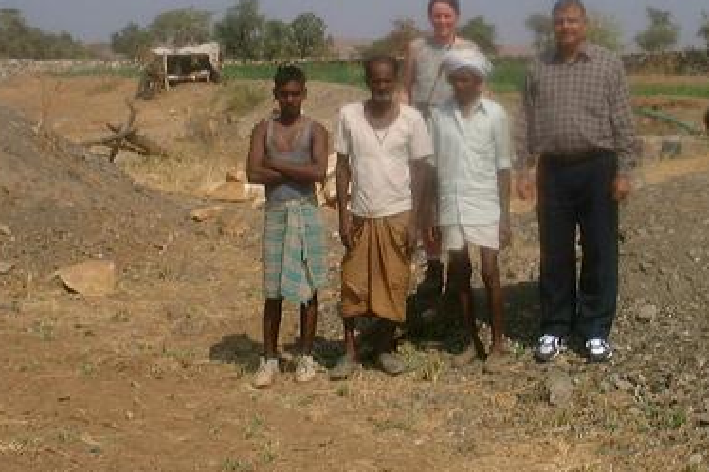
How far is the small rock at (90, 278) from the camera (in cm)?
676.2
